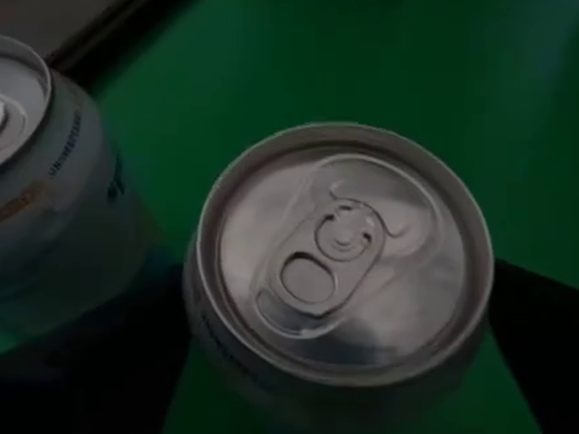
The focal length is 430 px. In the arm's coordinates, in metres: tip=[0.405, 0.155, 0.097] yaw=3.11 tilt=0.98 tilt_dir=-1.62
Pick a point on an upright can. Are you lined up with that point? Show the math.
Upright can: at (342, 252)
Where the gripper would land if lowered straight down: (337, 283)
Error right in the image ≈ -0.002 m
Error up in the image ≈ -0.007 m (measured parallel to the ground, though from here the point appears above the landing spot)
Image right, in the arm's axes = (cos(yaw), sin(yaw)) = (cos(3.11), sin(3.11)) = (-1.000, 0.032)
Image up, in the arm's axes = (-sin(yaw), cos(yaw)) = (-0.032, -1.000)
Move = error right × image right + error up × image up = -0.002 × (-1.000, 0.032) + (-0.007) × (-0.032, -1.000) = (0.002, 0.007) m
New position = tip + move = (0.405, 0.155) + (0.002, 0.007) = (0.407, 0.162) m
Length of the move = √(0.002² + 0.007²) = 0.007 m
Lined up (within 0.02 m)? 0.007 < 0.02, so yes
